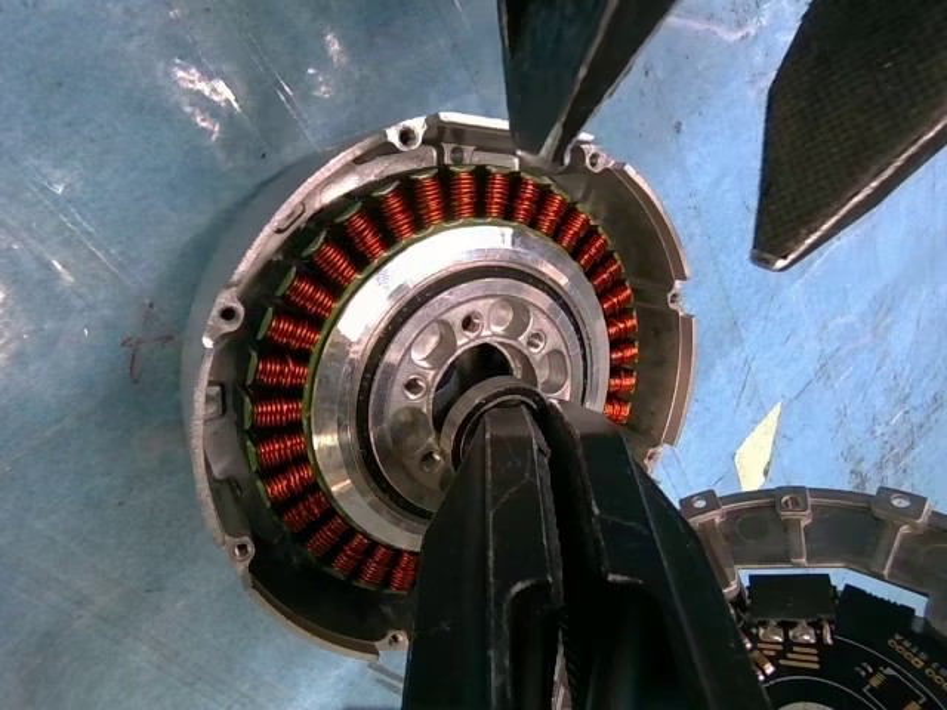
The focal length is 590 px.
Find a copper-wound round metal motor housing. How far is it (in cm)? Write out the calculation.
Position in the image: (409, 266)
Edges: (202, 510), (646, 187)
Size in the image = sqrt((646 - 202)^2 + (510 - 187)^2) = 549 px
True size ≈ 8.8 cm
Depth = focal length * true size / size in the image = 590 * 8.8 / 549 = 9.5 cm
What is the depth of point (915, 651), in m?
0.091
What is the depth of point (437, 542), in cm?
6.9
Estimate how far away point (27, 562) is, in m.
0.096
